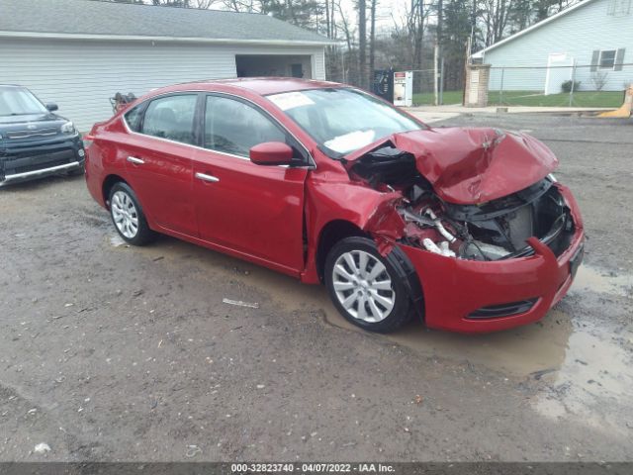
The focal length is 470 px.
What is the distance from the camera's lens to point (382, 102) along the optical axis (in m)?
4.50

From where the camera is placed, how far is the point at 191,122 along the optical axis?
4.17 meters

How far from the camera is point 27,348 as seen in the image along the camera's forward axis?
3424 mm

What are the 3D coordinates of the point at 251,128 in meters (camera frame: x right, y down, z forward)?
(-0.51, -0.86, 3.74)

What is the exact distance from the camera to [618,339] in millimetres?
3152

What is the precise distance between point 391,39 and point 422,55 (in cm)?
416

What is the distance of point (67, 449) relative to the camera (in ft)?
8.19

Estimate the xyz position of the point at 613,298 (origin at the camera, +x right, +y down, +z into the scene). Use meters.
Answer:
(2.29, 0.47, 3.66)

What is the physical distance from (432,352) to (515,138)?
161cm

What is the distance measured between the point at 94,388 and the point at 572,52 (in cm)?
3121

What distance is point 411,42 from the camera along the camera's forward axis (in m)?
41.3

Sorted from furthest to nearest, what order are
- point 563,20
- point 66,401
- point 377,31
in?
1. point 377,31
2. point 563,20
3. point 66,401

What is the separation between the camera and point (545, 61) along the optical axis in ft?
92.7

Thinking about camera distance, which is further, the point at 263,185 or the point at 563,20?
the point at 563,20

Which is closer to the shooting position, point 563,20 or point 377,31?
point 563,20

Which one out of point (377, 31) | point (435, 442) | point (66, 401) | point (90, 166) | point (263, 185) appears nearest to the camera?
point (435, 442)

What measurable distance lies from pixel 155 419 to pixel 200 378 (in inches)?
15.4

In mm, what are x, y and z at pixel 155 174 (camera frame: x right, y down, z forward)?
(-1488, -581, 4395)

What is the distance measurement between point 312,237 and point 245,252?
782mm

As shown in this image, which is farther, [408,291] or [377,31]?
[377,31]

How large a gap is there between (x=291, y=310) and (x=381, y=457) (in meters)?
1.59

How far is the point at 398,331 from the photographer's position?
10.9 feet

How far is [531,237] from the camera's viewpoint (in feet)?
9.42
